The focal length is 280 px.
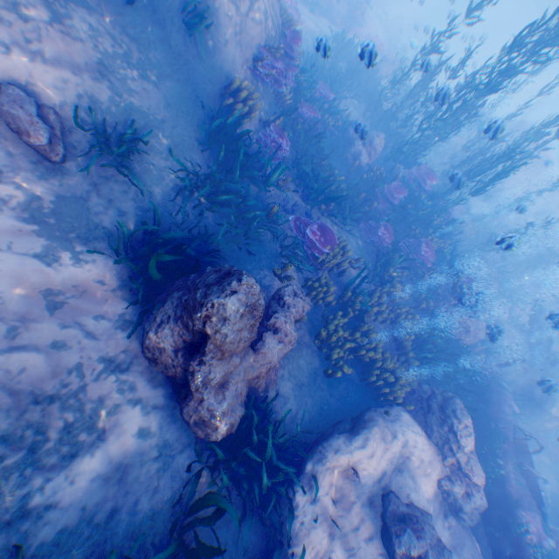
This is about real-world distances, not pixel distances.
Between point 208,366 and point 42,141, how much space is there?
15.5 ft

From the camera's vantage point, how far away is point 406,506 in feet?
19.4

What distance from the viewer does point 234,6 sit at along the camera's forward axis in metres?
7.71

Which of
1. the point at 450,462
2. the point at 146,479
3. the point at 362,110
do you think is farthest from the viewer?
the point at 362,110

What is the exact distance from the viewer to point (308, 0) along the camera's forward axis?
18781 millimetres

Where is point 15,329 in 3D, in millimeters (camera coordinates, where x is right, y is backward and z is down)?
(-3634, -3844, 691)

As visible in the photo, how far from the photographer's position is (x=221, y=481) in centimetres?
472

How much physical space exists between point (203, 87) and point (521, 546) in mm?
13819

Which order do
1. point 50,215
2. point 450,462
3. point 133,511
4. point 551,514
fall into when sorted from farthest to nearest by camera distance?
point 551,514 > point 450,462 > point 50,215 > point 133,511

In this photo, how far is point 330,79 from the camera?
13648 mm

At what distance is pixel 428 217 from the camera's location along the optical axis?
12.0 metres

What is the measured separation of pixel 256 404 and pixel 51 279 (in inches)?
167

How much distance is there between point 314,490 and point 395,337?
17.8 feet

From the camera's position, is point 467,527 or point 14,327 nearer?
point 14,327

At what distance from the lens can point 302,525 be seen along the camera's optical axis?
4938 millimetres

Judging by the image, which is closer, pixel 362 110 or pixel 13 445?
pixel 13 445

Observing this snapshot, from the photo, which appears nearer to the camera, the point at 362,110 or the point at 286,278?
the point at 286,278

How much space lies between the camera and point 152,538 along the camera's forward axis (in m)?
3.78

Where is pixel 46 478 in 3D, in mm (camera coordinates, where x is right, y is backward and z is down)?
(-2757, -3311, 2354)

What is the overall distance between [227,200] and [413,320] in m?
7.44

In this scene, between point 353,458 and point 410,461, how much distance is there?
220cm

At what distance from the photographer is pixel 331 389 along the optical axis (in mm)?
7148

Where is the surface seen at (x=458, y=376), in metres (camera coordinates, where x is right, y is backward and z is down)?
(6.21, -9.67, 3.37)
